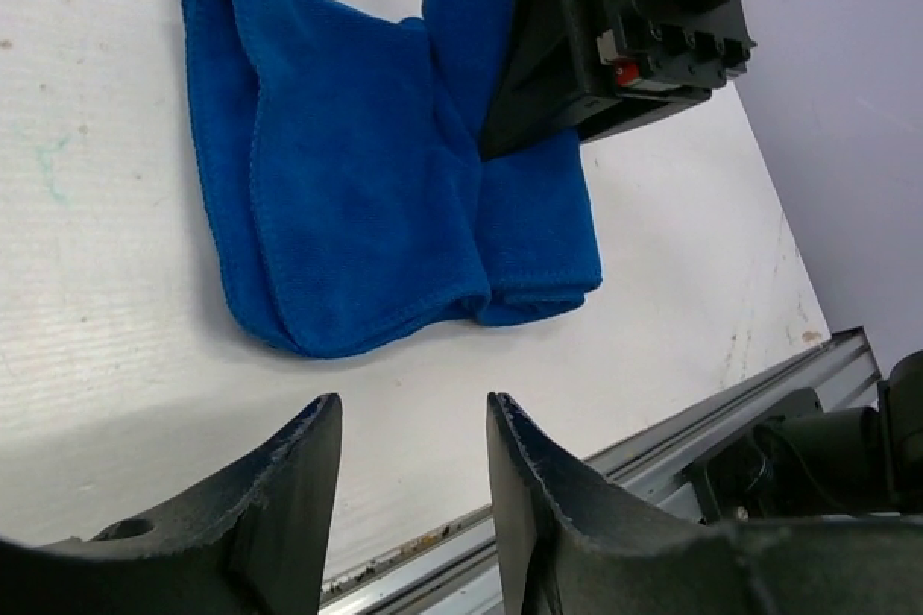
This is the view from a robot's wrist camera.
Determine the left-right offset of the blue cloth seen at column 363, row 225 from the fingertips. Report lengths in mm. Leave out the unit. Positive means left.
23
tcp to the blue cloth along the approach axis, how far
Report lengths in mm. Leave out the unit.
93
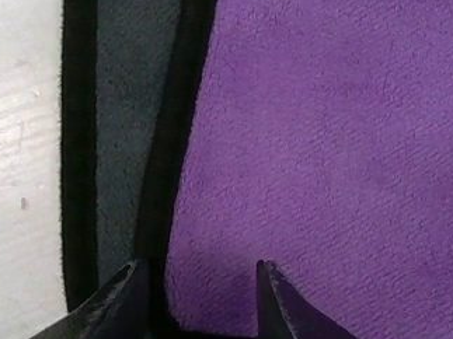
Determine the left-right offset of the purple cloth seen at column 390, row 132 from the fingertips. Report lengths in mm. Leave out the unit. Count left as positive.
-58
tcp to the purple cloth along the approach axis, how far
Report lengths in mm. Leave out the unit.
45
